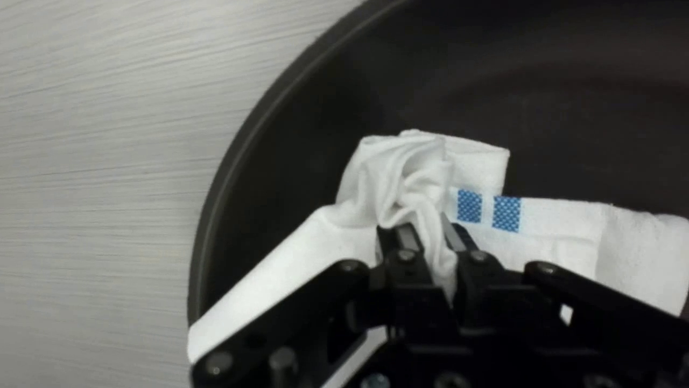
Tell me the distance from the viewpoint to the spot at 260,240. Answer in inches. I'd estimate 8.0 in.
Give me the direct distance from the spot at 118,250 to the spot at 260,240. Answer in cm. 14.2 cm or so.
